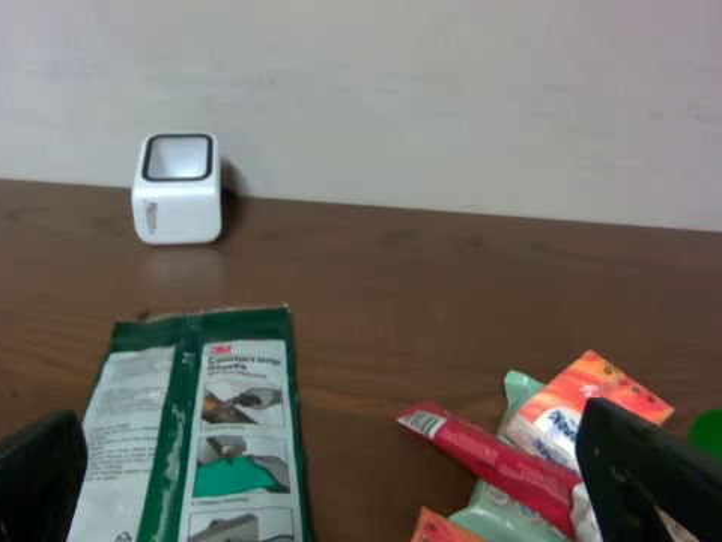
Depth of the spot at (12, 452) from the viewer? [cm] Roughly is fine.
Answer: about 7 cm
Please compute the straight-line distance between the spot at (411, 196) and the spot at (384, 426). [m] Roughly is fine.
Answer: about 0.36 m
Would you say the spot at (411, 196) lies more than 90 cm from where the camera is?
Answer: no
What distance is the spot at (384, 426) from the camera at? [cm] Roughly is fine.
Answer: about 32 cm
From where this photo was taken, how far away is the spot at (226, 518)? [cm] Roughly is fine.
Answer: about 24 cm
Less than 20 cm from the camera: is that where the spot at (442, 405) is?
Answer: no
